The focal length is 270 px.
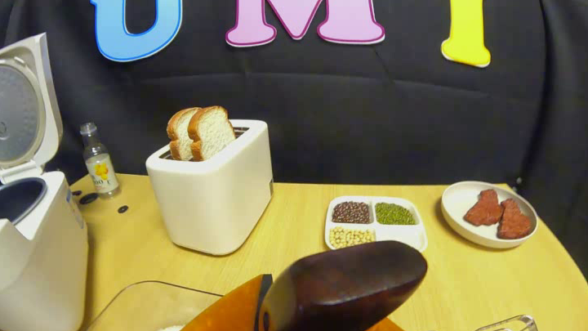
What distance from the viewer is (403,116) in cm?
58.7

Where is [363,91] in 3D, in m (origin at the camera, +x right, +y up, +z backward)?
(0.162, 0.194, -0.568)

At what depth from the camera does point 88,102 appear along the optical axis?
0.557m

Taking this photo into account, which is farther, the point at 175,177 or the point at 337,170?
the point at 337,170

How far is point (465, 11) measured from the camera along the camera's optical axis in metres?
0.450

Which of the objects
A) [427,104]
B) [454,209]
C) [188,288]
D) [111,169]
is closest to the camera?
[188,288]

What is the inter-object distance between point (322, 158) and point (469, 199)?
1.193ft

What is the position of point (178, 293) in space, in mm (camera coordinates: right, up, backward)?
(-146, -188, -274)

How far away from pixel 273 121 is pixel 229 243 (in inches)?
14.18

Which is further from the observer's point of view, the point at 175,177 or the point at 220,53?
the point at 220,53

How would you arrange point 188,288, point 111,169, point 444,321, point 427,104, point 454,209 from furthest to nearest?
1. point 427,104
2. point 111,169
3. point 454,209
4. point 188,288
5. point 444,321

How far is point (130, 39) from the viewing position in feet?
1.605

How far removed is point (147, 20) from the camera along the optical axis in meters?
0.475

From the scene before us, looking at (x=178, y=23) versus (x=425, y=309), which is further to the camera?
(x=178, y=23)

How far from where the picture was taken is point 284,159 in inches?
25.57

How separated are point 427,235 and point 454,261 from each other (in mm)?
71

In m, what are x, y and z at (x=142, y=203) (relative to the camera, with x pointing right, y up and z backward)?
(-0.321, -0.092, -0.484)

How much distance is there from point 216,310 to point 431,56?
26.42 inches

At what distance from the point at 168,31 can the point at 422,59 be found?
0.612m

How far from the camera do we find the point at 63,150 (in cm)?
60.2

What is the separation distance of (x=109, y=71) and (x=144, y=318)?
2.169ft

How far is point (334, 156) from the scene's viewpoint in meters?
0.640

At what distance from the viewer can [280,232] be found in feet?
1.321
